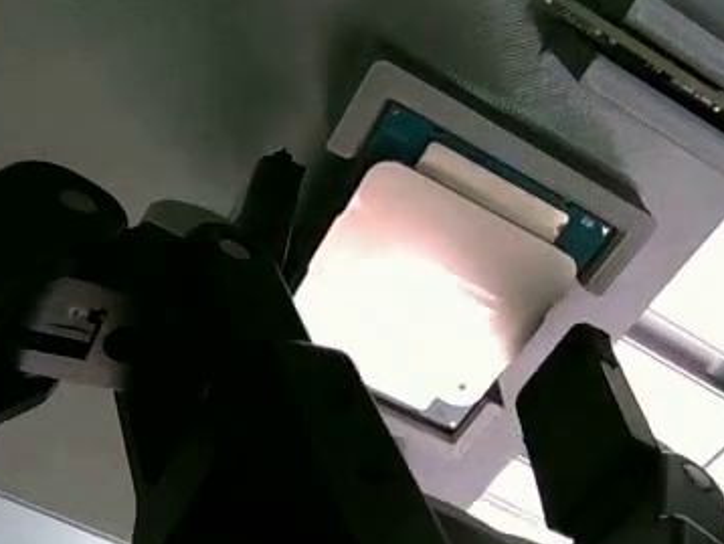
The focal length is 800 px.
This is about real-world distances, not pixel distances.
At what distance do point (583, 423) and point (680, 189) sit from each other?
0.050m

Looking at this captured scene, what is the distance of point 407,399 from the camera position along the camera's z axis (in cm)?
15.9

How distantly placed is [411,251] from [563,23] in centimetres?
4.5

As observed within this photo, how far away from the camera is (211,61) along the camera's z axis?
0.141 metres

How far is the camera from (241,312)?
0.340 feet

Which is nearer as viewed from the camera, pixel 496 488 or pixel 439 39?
pixel 439 39

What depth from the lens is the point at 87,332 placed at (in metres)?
0.111

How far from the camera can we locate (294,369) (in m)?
0.091

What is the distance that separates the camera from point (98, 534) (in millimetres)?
205

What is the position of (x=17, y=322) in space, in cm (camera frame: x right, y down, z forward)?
(-4.4, 0.7, 10.2)

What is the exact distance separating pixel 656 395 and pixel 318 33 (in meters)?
0.110

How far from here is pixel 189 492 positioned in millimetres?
99

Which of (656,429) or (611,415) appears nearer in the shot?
(611,415)

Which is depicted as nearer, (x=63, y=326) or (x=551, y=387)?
(x=63, y=326)

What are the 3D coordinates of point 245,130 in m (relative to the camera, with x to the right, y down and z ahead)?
(-0.021, -0.025, 0.147)

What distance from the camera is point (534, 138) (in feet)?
0.478

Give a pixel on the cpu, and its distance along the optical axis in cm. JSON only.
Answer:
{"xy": [447, 272], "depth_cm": 14.4}
